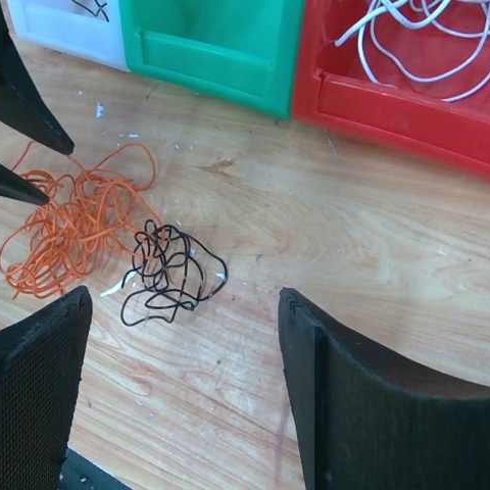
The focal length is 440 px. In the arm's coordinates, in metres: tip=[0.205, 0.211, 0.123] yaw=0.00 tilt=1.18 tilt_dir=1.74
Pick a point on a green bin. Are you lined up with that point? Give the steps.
Green bin: pixel (250, 35)
Spot straight below the gripper: (268, 328)
Gap right in the picture ≈ -0.002 m
Gap up in the picture ≈ 0.195 m
Picture right, in the arm's axes = (cos(yaw), sin(yaw)) = (cos(0.00), sin(0.00)) = (1.000, 0.000)
Picture up, in the arm's axes = (-sin(yaw), cos(yaw)) = (0.000, 1.000)
Move = gap right · picture right + gap up · picture up = -0.002 · (1.000, 0.000) + 0.195 · (0.000, 1.000) = (-0.002, 0.195) m
New position = tip + move = (0.205, 0.211) + (-0.002, 0.195) = (0.203, 0.406) m
Length of the move = √((-0.002)² + 0.195²) = 0.195 m
Lined up (within 0.02 m)? 0.195 ≥ 0.02, so no
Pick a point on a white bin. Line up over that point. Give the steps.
White bin: pixel (76, 26)
Spot straight below the gripper: (268, 328)
Gap right in the picture ≈ -0.116 m
Gap up in the picture ≈ 0.209 m
Picture right, in the arm's axes = (cos(yaw), sin(yaw)) = (cos(0.00), sin(0.00)) = (1.000, 0.000)
Picture up, in the arm's axes = (-sin(yaw), cos(yaw)) = (0.000, 1.000)
Move = gap right · picture right + gap up · picture up = -0.116 · (1.000, 0.000) + 0.209 · (0.000, 1.000) = (-0.116, 0.209) m
New position = tip + move = (0.205, 0.211) + (-0.116, 0.209) = (0.089, 0.420) m
Length of the move = √((-0.116)² + 0.209²) = 0.239 m
Already lined up (within 0.02 m)? 0.239 ≥ 0.02, so no
